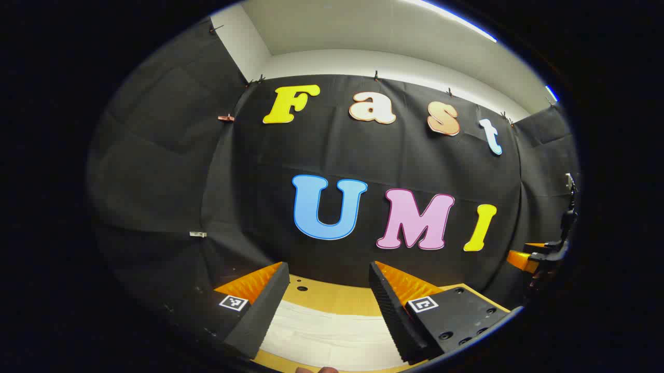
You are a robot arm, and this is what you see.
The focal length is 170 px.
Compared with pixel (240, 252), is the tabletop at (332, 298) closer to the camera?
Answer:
Yes
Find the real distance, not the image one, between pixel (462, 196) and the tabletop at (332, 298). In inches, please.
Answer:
They're about 31.3 inches apart.
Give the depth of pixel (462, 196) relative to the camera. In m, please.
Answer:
The depth is 0.583 meters.
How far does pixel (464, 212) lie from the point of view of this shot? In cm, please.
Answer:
I'd estimate 57.7 centimeters.
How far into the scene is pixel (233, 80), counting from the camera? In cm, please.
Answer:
Roughly 65.9 centimeters.
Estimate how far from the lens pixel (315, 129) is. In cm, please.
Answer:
Somewhere near 68.8 centimeters.
